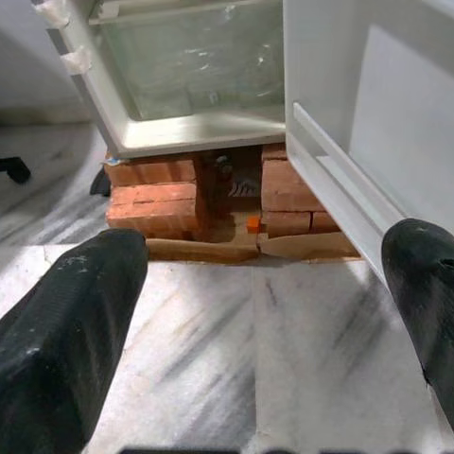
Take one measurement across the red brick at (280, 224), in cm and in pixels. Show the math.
Physical size ≈ 9.4 cm
Edge pixels: (265, 224), (309, 224)
Size in pixels = 309 - 265 = 44 px
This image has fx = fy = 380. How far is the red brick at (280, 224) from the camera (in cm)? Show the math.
Distance from the camera = focal length × physical size / size in pixels = 380 × 9.4 / 44 = 81.2 cm
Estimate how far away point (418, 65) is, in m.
0.389
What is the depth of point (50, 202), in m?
1.053
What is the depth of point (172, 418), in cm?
69.3
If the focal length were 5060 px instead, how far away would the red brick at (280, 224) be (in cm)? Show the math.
Distance from the camera = focal length × physical size / size in pixels = 5060 × 9.4 / 44 = 1081.0 cm
